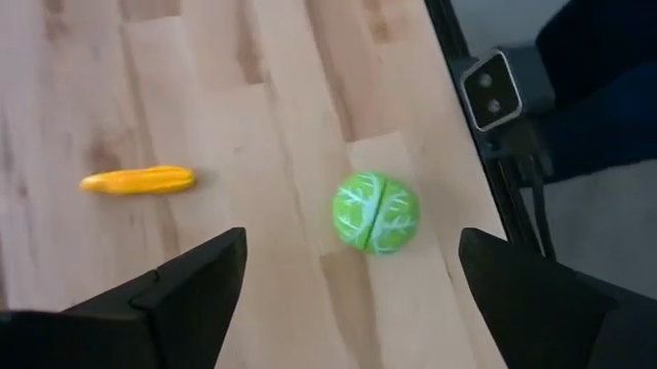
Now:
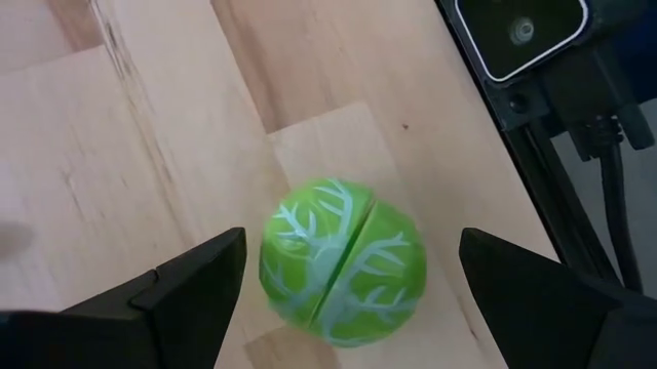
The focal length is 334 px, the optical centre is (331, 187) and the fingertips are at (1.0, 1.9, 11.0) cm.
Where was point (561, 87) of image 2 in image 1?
[514, 140]
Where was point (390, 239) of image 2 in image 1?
[399, 193]
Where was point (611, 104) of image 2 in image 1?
[535, 152]
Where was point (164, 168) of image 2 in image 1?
[287, 154]
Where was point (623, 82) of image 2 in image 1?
[542, 141]
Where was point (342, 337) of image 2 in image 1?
[383, 246]
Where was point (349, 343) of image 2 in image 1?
[387, 250]
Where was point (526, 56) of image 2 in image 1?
[494, 119]
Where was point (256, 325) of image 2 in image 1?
[326, 246]
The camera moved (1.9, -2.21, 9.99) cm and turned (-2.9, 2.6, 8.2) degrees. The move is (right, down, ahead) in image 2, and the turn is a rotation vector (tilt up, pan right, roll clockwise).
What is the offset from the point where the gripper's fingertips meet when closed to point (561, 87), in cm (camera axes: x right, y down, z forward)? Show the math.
Match in image 1: (514, 140)
Lens distortion: small
Without the rotation = (514, 140) rotated by (2.9, -2.6, -8.2) degrees = (487, 100)
Shift in x = 487 - 561 = -74 px
Pixels from centre = 487 - 331 = 156 px
Depth = (focal length * move right - pixels from centre * move ahead) / shift = (334 * 1.9 - 156 * 9.99) / (-74) = (634.6 - 1558.44) / (-74) = -923.84 / (-74) = 12.5 cm
Right of the camera = (x - centre x) * depth / focal length = (561 - 331) * 12.5 / 334 = 8.6 cm
Down from the camera = (y - centre y) * depth / focal length = (87 - 187) * 12.5 / 334 = -3.7 cm
From the fingertips = (right, down, depth) - fingertips = (8.6, -3.7, 12.5) - (1.0, 1.9, 11.0) = (7.6, -5.6, 1.5) cm
Between the fingers? no
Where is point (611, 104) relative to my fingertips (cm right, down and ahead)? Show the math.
Match in image 1: (535, 152)
Lens distortion: small
Without the rotation = (535, 152) rotated by (2.9, -2.6, -8.2) degrees = (508, 109)
Shift in x = 508 - 611 = -103 px
Pixels from centre = 508 - 331 = 177 px
Depth = (focal length * move right - pixels from centre * move ahead) / shift = (334 * 1.9 - 177 * 9.99) / (-103) = (634.6 - 1768.23) / (-103) = -1133.63 / (-103) = 11.0 cm
Right of the camera ~ 9.4 cm
Down from the camera ~ -2.8 cm
From the fingertips = (right, down, depth) - fingertips = (9.4, -2.8, 11.0) - (1.0, 1.9, 11.0) = (8.4, -4.7, 0.0) cm
Between the fingers? no
